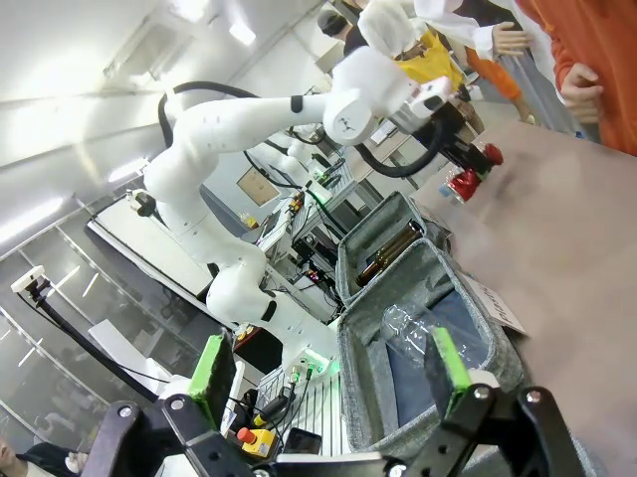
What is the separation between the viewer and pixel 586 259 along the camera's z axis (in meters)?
0.395

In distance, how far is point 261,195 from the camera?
3.644m

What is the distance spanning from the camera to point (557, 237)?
46.6cm

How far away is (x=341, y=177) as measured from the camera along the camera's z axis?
249.2 centimetres

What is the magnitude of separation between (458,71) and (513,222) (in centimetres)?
211.8

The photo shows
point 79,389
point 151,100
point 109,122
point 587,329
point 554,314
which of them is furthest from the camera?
point 151,100

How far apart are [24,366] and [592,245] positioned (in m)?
3.472

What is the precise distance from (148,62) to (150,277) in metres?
2.539

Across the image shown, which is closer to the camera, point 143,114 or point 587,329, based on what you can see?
point 587,329

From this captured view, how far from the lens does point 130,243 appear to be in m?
3.840

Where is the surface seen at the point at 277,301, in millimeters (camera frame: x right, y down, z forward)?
(-113, 149, 953)

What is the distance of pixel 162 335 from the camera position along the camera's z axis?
379.4 centimetres

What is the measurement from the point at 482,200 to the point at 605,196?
298 millimetres

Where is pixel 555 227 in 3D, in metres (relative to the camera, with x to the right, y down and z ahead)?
(0.371, -0.030, 0.483)

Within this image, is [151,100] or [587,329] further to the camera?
[151,100]

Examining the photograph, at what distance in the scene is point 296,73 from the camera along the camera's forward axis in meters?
5.367

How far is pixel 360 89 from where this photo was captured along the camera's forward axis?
56.7 centimetres

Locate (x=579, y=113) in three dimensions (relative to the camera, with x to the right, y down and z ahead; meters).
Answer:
(0.417, -0.212, 0.445)

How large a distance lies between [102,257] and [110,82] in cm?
205.8

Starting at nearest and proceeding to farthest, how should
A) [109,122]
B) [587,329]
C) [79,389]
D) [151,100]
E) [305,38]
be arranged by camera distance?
[587,329] → [79,389] → [109,122] → [151,100] → [305,38]

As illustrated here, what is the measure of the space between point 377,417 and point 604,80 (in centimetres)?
61.9

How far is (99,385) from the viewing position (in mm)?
2660

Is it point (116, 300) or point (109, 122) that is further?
point (116, 300)
